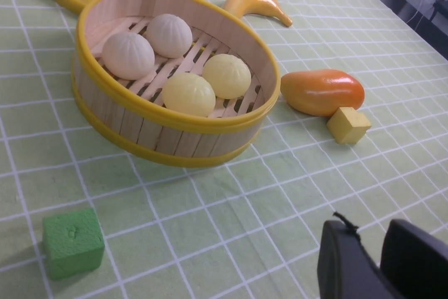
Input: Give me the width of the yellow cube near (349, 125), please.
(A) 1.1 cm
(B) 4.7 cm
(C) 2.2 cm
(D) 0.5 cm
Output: (B) 4.7 cm
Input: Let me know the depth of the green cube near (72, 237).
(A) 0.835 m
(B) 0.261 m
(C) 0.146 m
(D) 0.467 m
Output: (B) 0.261 m
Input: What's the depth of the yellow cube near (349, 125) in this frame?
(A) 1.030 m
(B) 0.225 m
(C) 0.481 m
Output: (C) 0.481 m
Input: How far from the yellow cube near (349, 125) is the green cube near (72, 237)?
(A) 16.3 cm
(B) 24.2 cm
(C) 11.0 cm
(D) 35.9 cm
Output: (D) 35.9 cm
